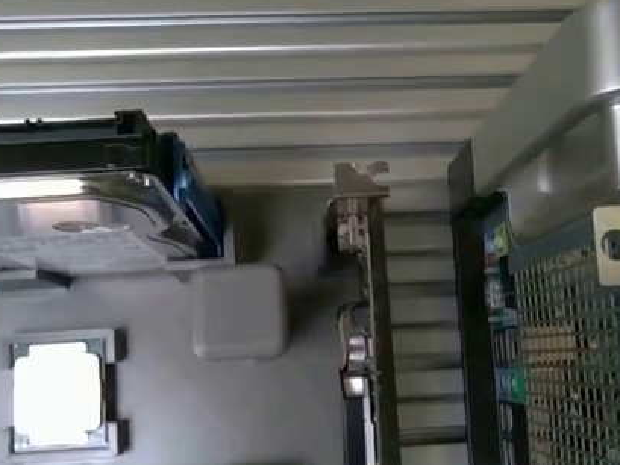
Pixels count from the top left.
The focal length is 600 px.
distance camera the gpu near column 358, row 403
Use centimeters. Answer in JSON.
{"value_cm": 23.6}
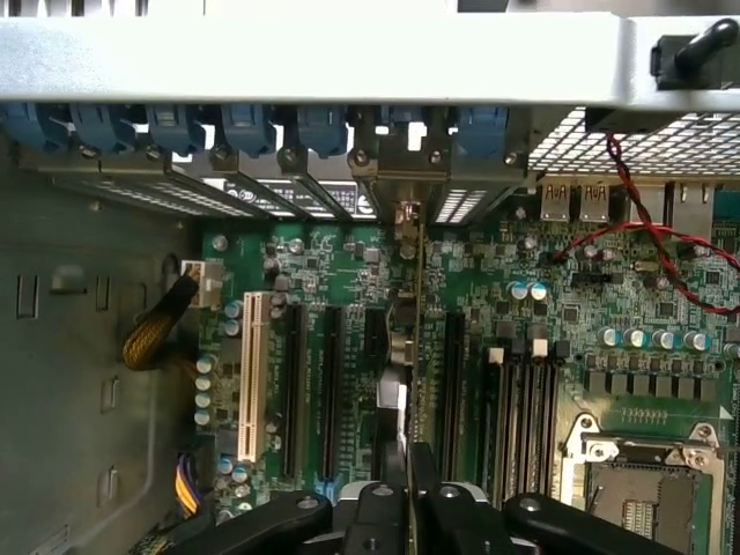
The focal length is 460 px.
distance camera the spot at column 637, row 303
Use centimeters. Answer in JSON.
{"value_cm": 22.4}
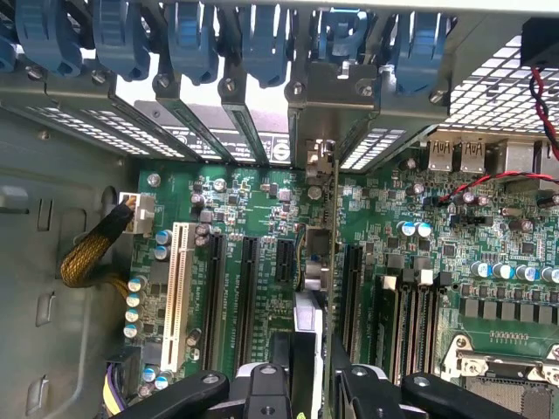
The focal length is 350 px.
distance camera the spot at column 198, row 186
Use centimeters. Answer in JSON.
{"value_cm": 21.4}
